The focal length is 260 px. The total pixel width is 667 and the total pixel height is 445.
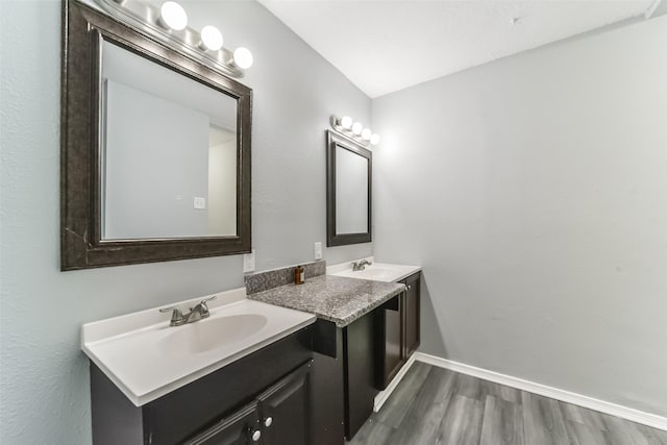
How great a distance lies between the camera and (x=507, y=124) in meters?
1.99

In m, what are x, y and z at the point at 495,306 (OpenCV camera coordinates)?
(1.28, 0.66, 2.04)

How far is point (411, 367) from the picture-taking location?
224 cm

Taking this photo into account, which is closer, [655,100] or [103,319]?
[103,319]

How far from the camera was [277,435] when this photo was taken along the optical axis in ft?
2.98

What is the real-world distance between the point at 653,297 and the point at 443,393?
1434 millimetres

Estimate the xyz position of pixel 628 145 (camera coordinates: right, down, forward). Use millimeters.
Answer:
(1864, -487, 1637)

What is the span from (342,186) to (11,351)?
190 cm

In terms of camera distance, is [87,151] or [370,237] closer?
[87,151]

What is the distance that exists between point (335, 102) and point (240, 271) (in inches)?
60.3

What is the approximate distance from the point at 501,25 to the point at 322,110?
128 centimetres

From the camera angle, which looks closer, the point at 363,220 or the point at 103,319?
the point at 103,319

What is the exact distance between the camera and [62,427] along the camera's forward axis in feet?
2.74

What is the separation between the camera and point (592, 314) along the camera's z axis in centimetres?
174

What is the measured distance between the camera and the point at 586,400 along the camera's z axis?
1.75 m

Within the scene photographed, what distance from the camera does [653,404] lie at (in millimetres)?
1586

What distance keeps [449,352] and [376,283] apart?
1.21 m

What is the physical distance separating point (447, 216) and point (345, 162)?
100 centimetres

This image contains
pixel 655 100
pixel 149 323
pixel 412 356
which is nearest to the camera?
pixel 149 323

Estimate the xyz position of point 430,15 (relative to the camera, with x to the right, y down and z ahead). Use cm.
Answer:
(59, -126, 158)

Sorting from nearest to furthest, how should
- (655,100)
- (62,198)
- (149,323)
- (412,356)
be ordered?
1. (62,198)
2. (149,323)
3. (655,100)
4. (412,356)

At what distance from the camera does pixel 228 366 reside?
2.57ft

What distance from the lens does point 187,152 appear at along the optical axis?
1182 millimetres
